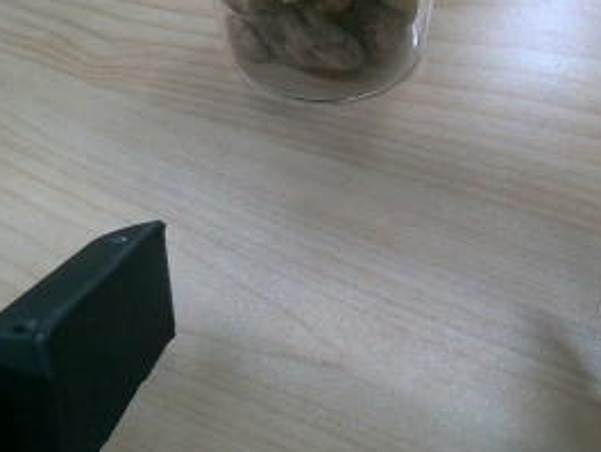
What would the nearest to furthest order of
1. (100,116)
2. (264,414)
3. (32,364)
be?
(32,364)
(264,414)
(100,116)

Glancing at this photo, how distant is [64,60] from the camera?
16.0 centimetres

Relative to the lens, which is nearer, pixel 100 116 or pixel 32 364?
pixel 32 364

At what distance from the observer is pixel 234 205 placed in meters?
0.128

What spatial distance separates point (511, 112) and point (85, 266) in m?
0.118

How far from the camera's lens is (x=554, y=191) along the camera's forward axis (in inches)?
4.80

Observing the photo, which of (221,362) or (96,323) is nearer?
(96,323)

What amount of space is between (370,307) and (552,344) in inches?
1.59

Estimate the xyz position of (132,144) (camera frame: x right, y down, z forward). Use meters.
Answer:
(-0.046, -0.023, 0.141)

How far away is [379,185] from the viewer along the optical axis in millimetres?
128

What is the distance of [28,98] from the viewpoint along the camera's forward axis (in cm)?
15.3

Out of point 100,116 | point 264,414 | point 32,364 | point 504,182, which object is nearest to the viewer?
point 32,364

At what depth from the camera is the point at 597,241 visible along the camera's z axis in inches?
4.49

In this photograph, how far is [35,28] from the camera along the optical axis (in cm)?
16.9

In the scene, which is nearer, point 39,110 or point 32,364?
point 32,364

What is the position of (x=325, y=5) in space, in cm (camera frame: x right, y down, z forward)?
(0.6, -5.3, 11.7)

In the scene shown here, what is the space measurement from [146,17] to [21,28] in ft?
0.134

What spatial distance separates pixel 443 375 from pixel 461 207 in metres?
0.043

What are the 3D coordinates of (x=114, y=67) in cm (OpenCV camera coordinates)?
(-5.7, -4.9, 15.7)

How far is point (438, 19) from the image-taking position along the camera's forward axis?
0.158 m

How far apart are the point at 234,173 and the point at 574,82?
104 millimetres

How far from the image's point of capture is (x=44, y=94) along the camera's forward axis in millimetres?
153

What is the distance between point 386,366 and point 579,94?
0.100 meters
